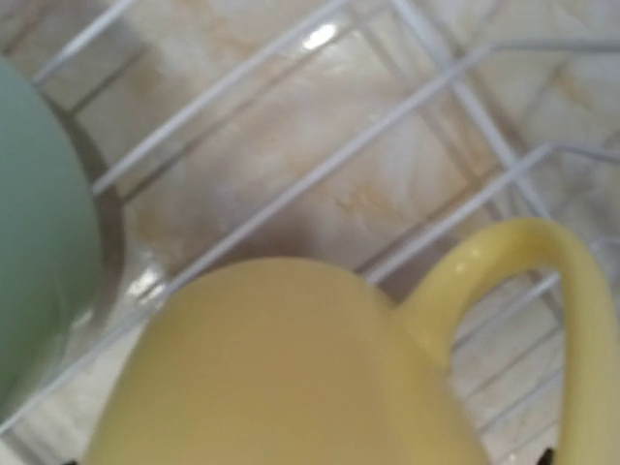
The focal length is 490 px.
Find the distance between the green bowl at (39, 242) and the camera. 9.7 centimeters
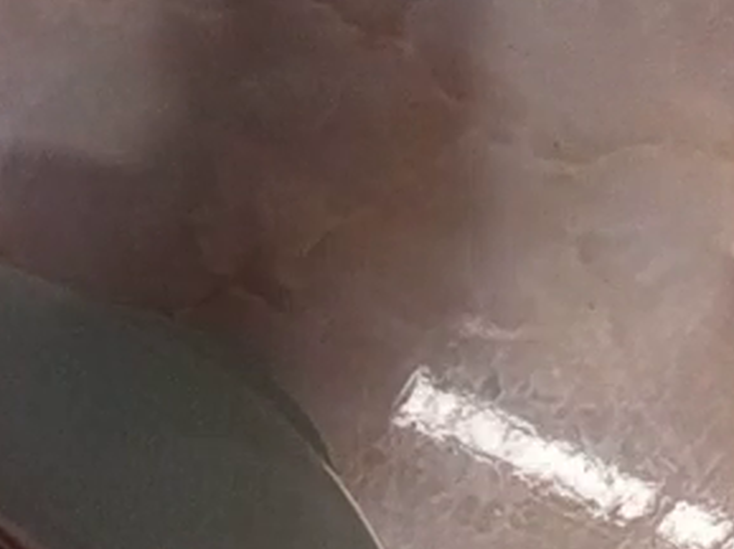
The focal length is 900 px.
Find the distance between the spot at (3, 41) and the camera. 12.9 centimeters
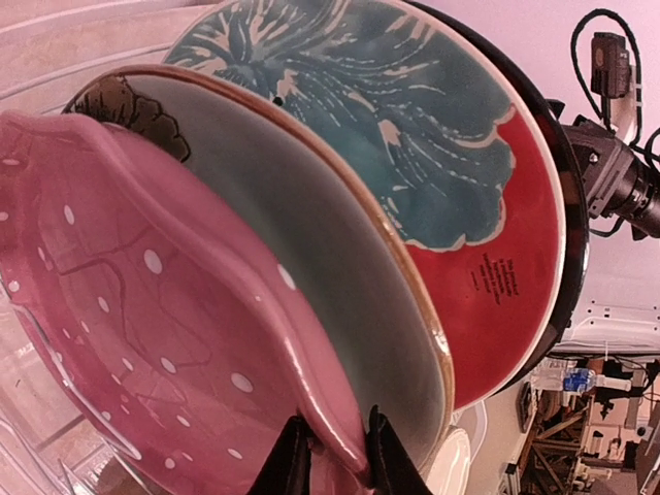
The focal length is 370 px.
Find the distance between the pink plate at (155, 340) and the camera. 11.0 centimeters
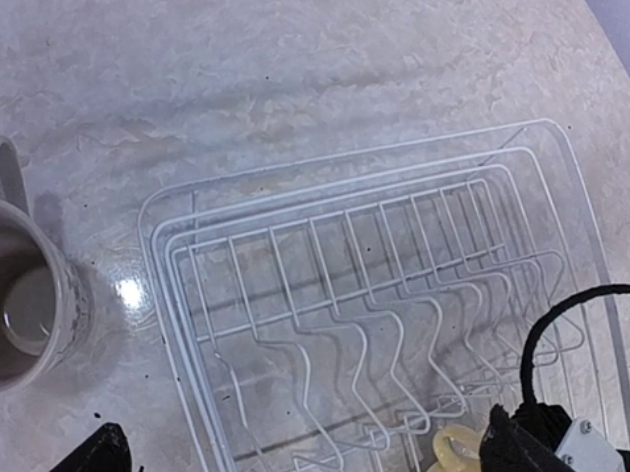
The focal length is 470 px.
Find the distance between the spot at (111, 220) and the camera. 32.1 centimeters
